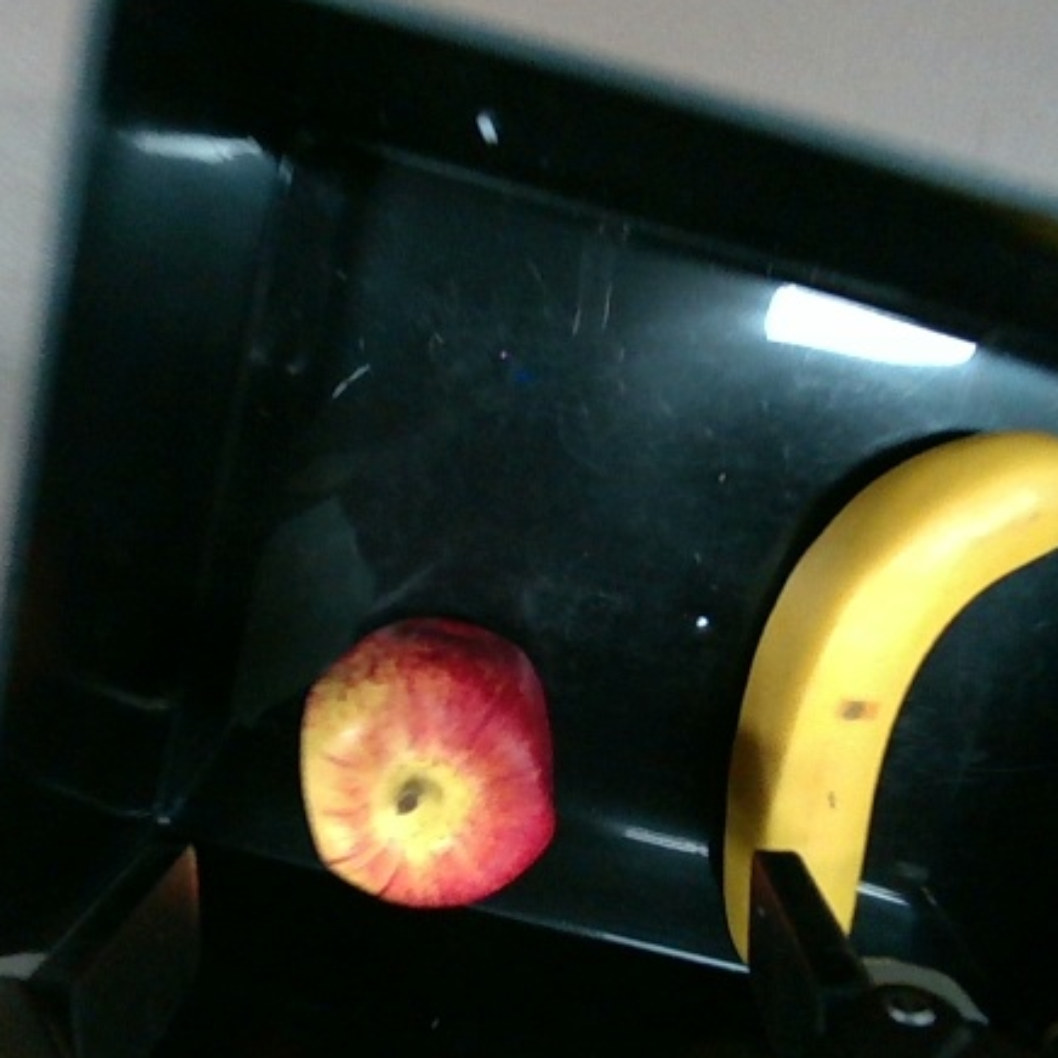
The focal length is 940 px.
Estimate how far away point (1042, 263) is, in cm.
20.4
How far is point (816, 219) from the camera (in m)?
0.219
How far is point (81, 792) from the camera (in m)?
0.244
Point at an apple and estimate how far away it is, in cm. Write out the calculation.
Position in the image: (425, 765)
Edges: (299, 767), (551, 757)
Span in the image = √((551 - 299)² + (767 - 757)²) = 252 px
True span ≈ 6.2 cm
Distance = focal length × true span / span in the image = 940 × 6.2 / 252 = 23.1 cm
